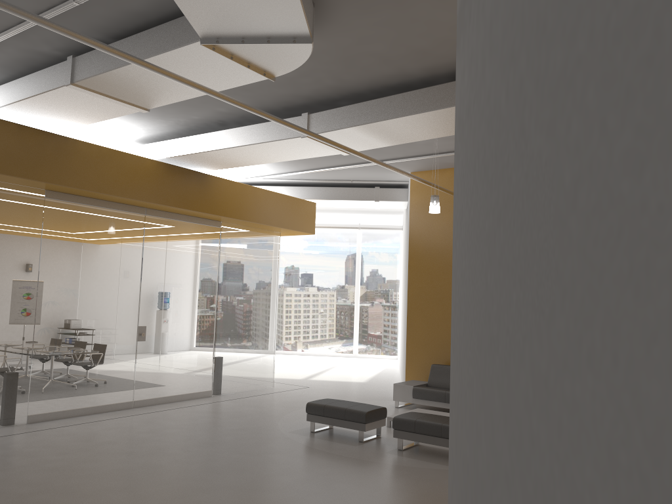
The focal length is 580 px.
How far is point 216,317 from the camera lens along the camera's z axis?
1097 cm

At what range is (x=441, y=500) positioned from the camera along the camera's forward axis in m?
5.50

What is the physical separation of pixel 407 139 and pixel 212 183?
4.01 metres

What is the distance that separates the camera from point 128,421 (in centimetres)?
842

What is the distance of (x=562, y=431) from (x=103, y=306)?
8.81 metres

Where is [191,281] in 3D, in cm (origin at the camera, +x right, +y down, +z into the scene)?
(-260, 53, 1051)

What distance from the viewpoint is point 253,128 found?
831 centimetres

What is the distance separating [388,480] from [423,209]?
6.44 metres

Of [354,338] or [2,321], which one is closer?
[2,321]

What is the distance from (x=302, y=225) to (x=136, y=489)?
7.50 metres

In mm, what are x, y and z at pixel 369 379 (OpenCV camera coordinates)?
(816, 3081, 14049)

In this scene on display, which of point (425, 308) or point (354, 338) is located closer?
point (425, 308)

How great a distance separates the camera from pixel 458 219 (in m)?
3.31

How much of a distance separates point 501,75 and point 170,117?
7.45 meters

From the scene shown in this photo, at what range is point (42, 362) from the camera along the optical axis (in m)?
8.24

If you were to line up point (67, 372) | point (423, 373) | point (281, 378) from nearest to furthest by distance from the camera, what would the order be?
point (67, 372), point (423, 373), point (281, 378)

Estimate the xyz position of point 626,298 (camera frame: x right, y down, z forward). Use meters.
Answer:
(0.47, 0.08, 0.95)

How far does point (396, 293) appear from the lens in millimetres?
19594

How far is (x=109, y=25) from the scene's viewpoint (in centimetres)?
582

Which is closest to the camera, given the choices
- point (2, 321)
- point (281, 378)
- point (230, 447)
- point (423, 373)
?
point (230, 447)

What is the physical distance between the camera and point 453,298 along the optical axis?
3424 mm

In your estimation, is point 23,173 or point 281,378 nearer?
point 23,173

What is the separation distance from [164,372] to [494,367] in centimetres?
879
